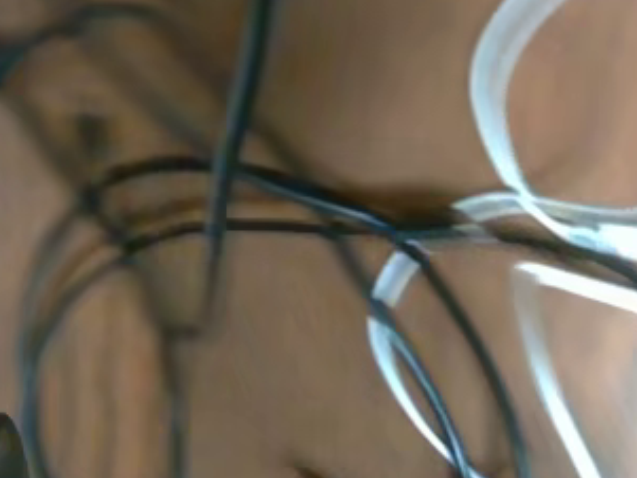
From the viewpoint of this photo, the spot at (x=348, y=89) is 241 mm away.
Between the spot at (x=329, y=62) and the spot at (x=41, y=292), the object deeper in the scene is the spot at (x=41, y=292).
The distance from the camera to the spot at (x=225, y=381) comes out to 274 mm.
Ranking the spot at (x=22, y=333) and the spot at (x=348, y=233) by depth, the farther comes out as the spot at (x=22, y=333).
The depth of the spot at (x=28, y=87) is 282 mm.
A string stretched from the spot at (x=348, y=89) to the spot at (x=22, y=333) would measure 177 mm.
